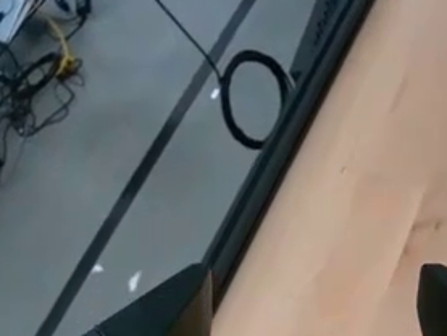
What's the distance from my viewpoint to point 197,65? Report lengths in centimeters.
209.3 cm.
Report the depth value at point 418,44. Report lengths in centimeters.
The camera is 42.7 cm from point 418,44.
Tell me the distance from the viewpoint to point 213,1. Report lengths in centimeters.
Around 230.2 cm.
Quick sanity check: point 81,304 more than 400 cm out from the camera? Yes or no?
No
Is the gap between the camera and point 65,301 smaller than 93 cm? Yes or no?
No
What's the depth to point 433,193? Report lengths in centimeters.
Roughly 34.6 cm.
